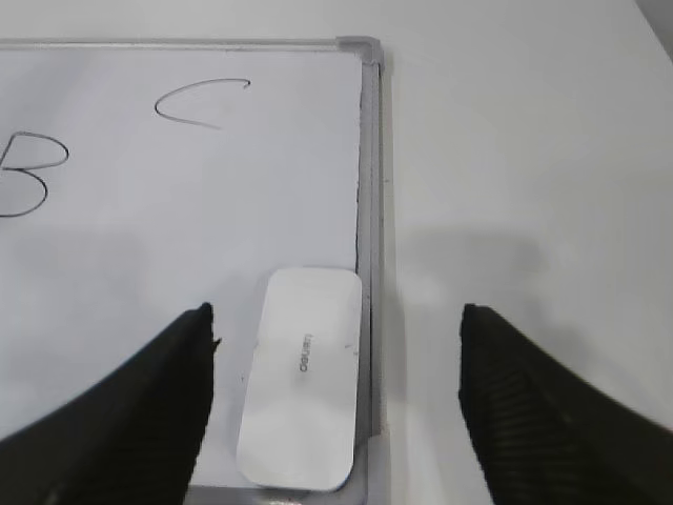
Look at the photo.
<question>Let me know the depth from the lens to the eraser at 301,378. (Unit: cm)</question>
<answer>29.4 centimetres from the camera.</answer>
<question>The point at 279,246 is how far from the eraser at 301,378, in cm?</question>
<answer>Approximately 12.8 centimetres.</answer>
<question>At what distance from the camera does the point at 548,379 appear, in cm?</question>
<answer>That's 8.6 centimetres.</answer>
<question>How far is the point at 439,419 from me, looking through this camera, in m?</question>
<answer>0.320 metres, roughly.</answer>
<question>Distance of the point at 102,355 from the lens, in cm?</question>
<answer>Around 34.4 centimetres.</answer>
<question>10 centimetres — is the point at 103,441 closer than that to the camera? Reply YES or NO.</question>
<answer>YES</answer>
